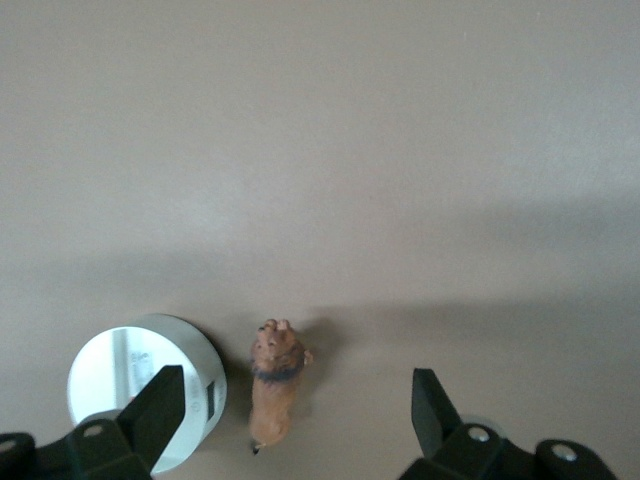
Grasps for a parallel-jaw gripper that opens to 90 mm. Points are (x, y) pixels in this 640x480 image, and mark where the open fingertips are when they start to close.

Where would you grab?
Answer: [[244, 376], [315, 393]]

